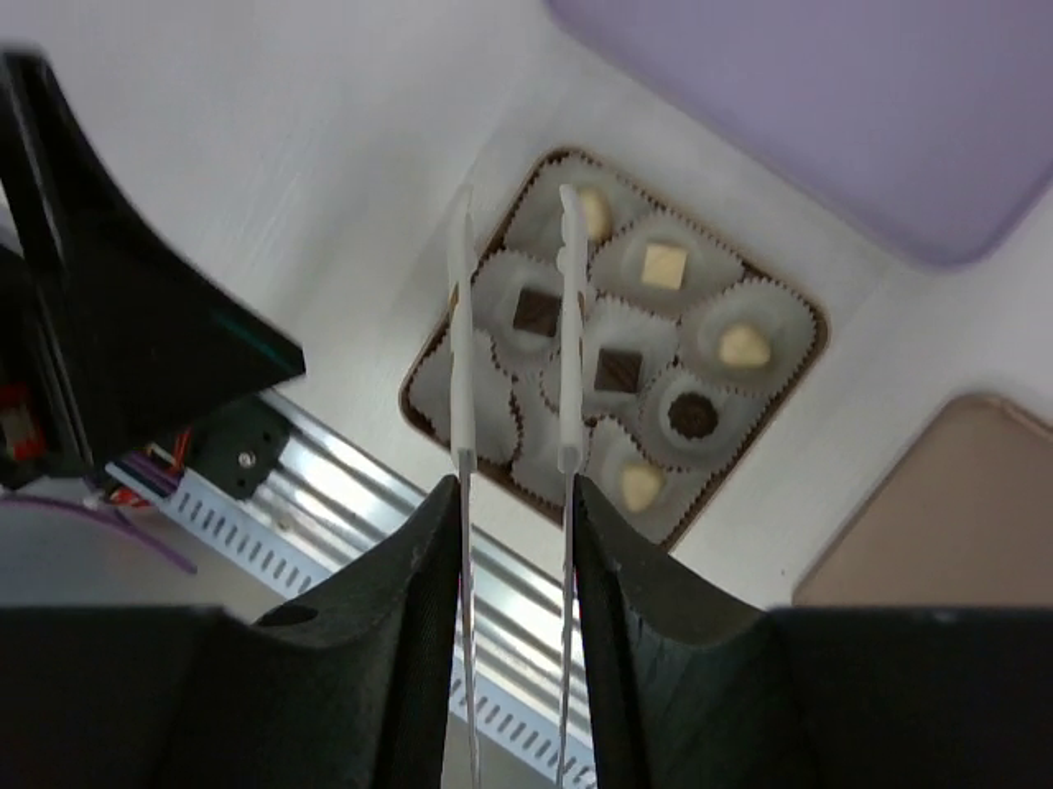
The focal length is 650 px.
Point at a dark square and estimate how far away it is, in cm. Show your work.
Pixel: (616, 365)
Opposite edges: (615, 392), (620, 351)
Apparent span = √((620 - 615)² + (392 - 351)²) = 41 px
Actual span ≈ 2.5 cm
Distance from the camera = focal length × actual span / apparent span = 650 × 2.5 / 41 = 39.6 cm
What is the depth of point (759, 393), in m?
0.368
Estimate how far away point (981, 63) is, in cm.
34.9
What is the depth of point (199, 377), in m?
0.199
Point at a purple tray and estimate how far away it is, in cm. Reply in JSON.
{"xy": [905, 110], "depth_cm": 35.8}
